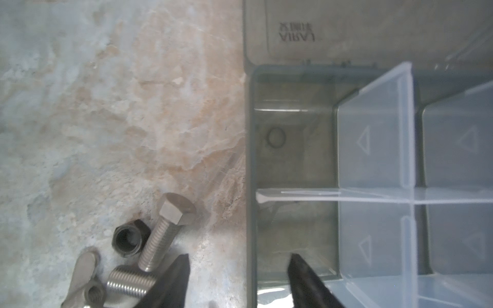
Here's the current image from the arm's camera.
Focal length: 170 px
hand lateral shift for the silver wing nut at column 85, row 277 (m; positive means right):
-0.109
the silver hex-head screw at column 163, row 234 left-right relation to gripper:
left
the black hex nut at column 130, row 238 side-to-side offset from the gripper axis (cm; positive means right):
-7.6
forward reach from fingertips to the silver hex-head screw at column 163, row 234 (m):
0.026
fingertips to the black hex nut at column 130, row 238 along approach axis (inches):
1.1
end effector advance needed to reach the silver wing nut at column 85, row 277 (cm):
1.6
